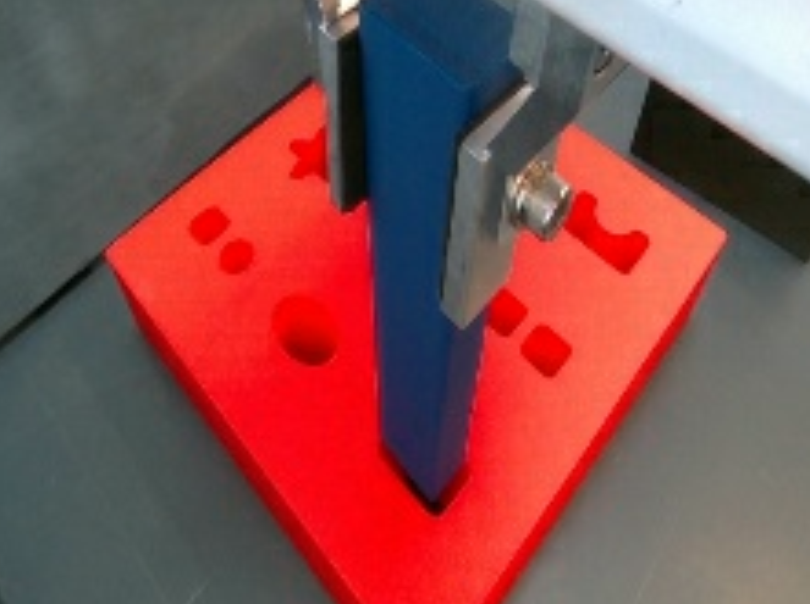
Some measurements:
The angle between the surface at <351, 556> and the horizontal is 0°.
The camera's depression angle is 49°.
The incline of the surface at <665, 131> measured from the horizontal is 90°.
